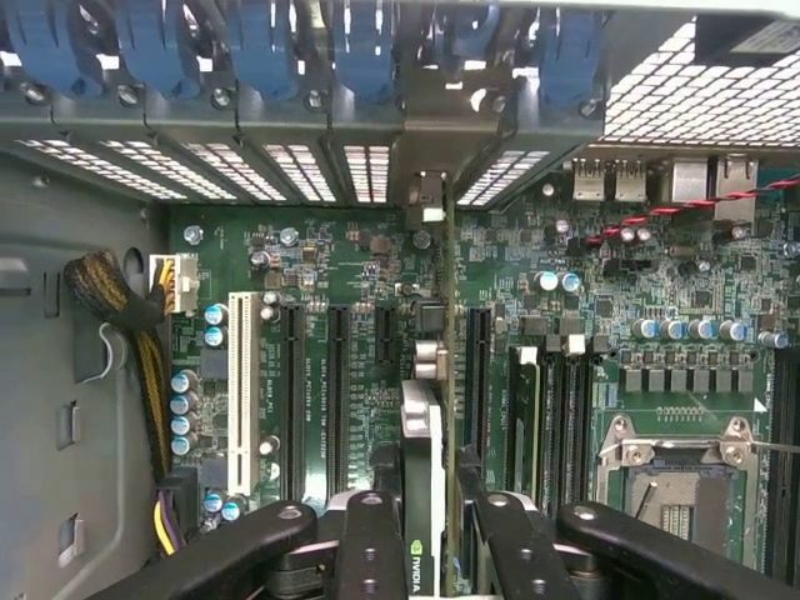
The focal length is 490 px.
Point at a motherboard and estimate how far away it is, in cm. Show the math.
Pixel: (615, 363)
Endpoints: (171, 337), (773, 378)
Apparent span = sqrt((773 - 171)^2 + (378 - 337)^2) = 603 px
Physical span ≈ 27.5 cm
Depth = focal length * physical span / apparent span = 490 * 27.5 / 603 = 22.3 cm
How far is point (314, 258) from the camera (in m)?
0.217
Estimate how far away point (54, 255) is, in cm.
15.0
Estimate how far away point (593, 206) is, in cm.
21.8
